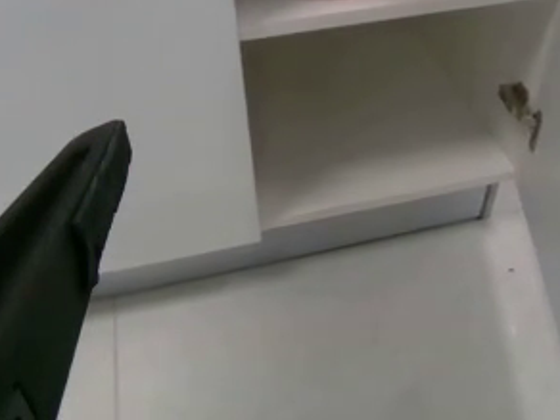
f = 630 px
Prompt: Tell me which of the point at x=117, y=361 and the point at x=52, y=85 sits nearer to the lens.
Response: the point at x=52, y=85

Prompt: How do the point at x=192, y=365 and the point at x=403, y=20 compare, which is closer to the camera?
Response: the point at x=192, y=365

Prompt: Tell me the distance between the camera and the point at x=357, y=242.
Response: 92 centimetres

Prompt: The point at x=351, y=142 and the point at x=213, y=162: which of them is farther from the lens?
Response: the point at x=351, y=142

